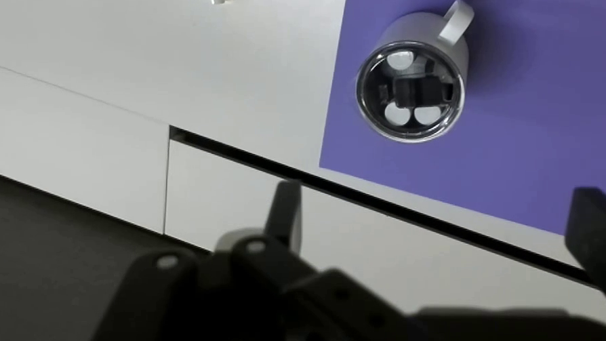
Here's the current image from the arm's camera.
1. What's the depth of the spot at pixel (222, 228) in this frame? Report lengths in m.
approximately 0.656 m
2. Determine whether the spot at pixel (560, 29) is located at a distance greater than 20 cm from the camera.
yep
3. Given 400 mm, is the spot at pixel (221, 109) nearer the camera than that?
nope
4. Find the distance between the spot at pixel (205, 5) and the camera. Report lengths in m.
approximately 0.503 m
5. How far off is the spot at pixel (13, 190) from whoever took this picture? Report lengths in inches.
approximately 29.1 in
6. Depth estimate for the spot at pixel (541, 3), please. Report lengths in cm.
approximately 40.0 cm
